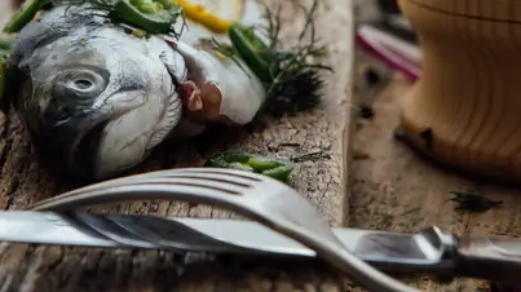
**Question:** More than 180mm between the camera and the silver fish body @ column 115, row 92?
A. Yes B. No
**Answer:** A.

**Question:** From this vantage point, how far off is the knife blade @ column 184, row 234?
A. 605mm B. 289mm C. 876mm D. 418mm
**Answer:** D.

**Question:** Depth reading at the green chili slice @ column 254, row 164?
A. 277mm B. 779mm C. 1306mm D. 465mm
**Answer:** D.

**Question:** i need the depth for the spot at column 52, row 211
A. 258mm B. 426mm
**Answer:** B.

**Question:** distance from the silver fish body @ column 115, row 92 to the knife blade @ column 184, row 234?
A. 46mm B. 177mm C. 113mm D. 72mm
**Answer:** A.

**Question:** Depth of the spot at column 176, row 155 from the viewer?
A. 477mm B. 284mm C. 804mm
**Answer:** A.

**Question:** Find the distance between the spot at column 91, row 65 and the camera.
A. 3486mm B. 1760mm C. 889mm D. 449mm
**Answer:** D.

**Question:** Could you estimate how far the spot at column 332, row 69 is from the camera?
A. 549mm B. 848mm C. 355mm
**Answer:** A.

